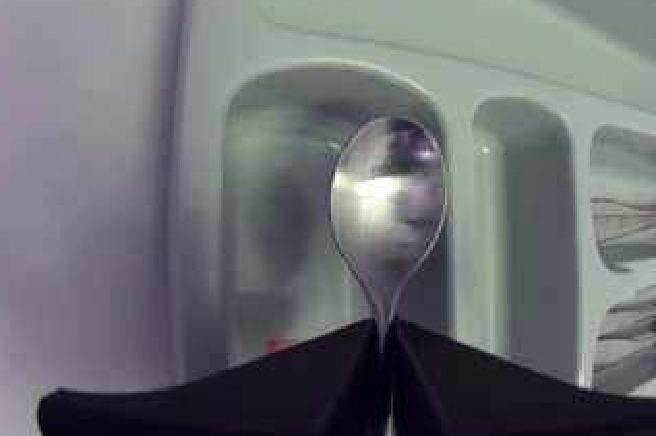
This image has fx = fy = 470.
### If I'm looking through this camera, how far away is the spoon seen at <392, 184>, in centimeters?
10.7 cm

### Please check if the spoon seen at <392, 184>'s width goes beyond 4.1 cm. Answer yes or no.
no

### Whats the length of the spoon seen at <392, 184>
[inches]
1.9 in

